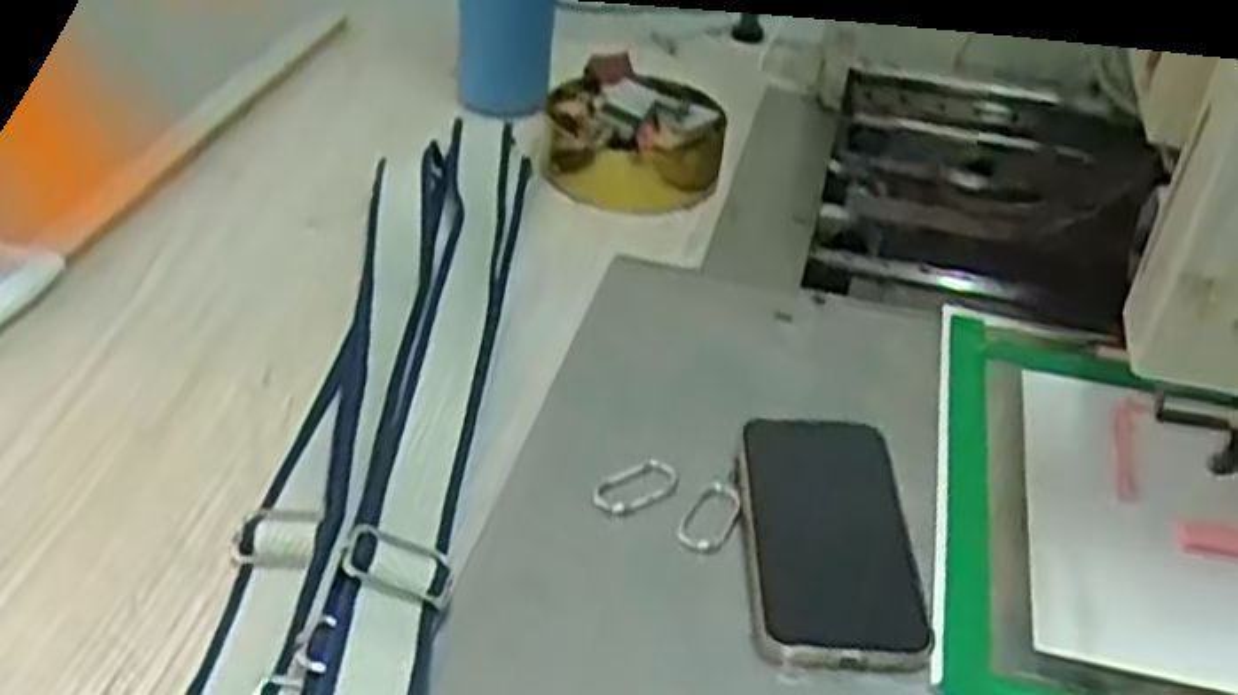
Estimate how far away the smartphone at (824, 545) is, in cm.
55.5
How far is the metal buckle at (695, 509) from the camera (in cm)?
56.2
